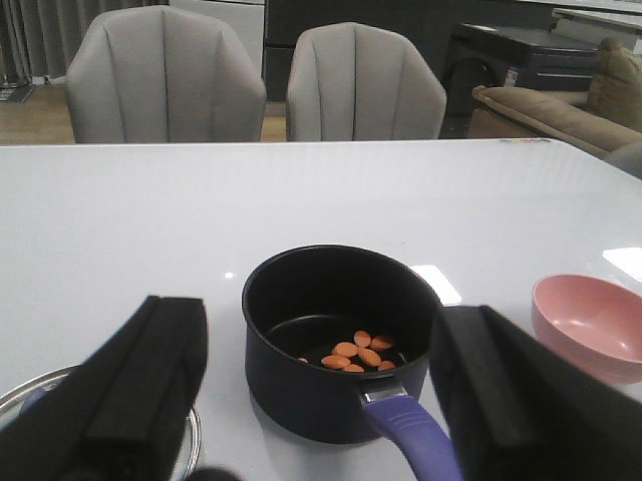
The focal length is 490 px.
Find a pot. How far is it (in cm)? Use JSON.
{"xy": [311, 296], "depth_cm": 49.7}
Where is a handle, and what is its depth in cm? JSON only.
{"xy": [397, 416], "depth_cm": 30.9}
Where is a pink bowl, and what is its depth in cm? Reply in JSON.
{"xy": [587, 318], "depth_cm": 54.2}
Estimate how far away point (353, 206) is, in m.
0.760
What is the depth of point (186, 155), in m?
0.868
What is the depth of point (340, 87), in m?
1.413
